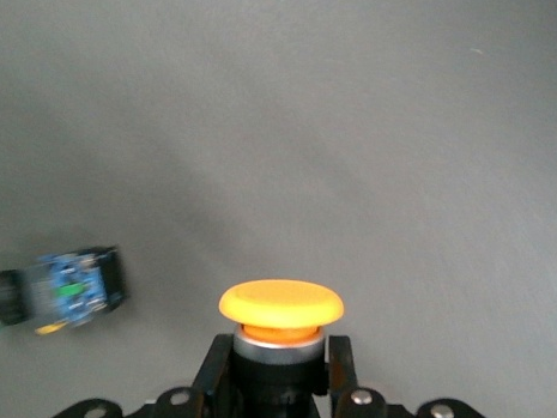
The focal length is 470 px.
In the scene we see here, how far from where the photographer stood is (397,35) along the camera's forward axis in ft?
0.797

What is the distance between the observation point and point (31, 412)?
0.280 metres

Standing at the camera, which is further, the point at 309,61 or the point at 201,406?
the point at 309,61

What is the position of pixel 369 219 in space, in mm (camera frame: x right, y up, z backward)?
(51, -6, -255)

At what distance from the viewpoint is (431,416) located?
10.6cm

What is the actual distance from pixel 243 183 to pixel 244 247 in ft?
0.116

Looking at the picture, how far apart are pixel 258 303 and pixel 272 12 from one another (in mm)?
171

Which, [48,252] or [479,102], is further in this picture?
[48,252]

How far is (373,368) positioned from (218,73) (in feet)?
0.612

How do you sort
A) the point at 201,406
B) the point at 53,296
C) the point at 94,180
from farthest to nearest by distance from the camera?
the point at 94,180 > the point at 53,296 > the point at 201,406

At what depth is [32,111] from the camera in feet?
0.854

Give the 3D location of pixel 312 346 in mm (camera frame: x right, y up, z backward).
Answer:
(10, -41, -139)

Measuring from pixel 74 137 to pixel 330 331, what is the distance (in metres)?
0.179

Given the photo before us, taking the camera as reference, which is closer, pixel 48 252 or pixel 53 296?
pixel 53 296

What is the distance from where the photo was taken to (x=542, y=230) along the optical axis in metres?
0.249

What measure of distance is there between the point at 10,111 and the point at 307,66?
165 mm

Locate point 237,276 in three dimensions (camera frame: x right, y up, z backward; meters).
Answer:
(-0.023, -0.038, -0.263)

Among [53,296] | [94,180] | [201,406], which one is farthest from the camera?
[94,180]

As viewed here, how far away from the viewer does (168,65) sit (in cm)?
25.3

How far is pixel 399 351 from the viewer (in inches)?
10.32

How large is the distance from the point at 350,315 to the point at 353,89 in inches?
4.95

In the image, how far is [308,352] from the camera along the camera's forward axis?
5.47 inches

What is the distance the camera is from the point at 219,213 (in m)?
0.260
